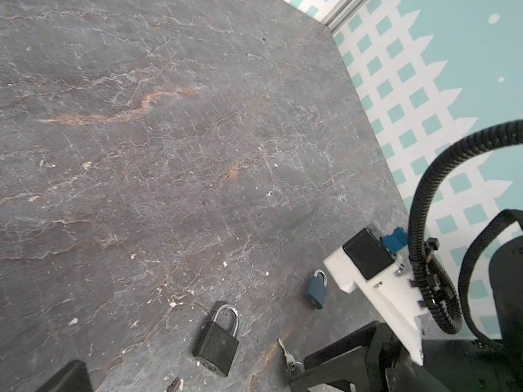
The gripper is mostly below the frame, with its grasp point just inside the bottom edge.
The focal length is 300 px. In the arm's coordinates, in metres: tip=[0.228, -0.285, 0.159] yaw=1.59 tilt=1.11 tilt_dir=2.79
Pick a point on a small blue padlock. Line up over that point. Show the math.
Small blue padlock: at (317, 284)
Going straight down, the gripper lands at: (99, 389)
Error right in the picture ≈ 0.215 m
Error up in the picture ≈ 0.097 m
Picture right, in the arm's axes = (cos(yaw), sin(yaw)) = (cos(1.59), sin(1.59)) = (-0.019, 1.000)
Picture up, in the arm's axes = (-sin(yaw), cos(yaw)) = (-1.000, -0.019)
Move = error right × picture right + error up × picture up = 0.215 × (-0.019, 1.000) + 0.097 × (-1.000, -0.019) = (-0.101, 0.213) m
Target = tip + move = (0.228, -0.285) + (-0.101, 0.213) = (0.127, -0.072) m
Length of the move = √((-0.101)² + 0.213²) = 0.236 m
Lined up already (within 0.02 m)? 0.236 ≥ 0.02, so no
